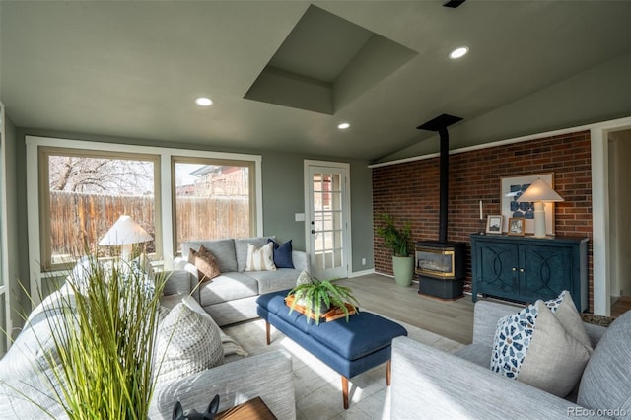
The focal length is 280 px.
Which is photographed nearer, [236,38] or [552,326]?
[552,326]

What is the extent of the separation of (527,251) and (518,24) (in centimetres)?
231

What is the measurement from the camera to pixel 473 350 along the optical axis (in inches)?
63.5

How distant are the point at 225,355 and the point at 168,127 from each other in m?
2.81

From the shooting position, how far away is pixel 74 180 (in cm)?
319

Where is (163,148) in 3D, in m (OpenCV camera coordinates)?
(-1.96, -0.79, 3.67)

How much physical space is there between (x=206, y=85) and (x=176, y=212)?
1.88 meters

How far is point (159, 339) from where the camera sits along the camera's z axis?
1165 millimetres

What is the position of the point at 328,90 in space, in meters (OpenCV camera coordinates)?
(0.17, -1.50, 3.57)

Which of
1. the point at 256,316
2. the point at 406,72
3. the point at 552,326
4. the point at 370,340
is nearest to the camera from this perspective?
the point at 552,326

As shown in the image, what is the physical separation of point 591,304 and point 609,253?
655 mm

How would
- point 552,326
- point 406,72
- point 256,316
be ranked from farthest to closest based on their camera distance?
point 256,316
point 406,72
point 552,326

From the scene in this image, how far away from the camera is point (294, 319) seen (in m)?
2.19

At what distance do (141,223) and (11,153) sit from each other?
1.32 meters

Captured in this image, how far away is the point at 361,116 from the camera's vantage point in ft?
12.1

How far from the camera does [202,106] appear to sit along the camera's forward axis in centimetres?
300

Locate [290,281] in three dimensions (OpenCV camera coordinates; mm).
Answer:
(-315, 895, 3564)

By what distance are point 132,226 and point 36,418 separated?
208 cm

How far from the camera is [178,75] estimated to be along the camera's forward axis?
2.43 meters

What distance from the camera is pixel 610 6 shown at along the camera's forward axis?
2.29 metres

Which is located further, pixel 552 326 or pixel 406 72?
pixel 406 72

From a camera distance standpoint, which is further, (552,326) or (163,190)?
(163,190)

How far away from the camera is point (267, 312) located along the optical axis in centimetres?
259
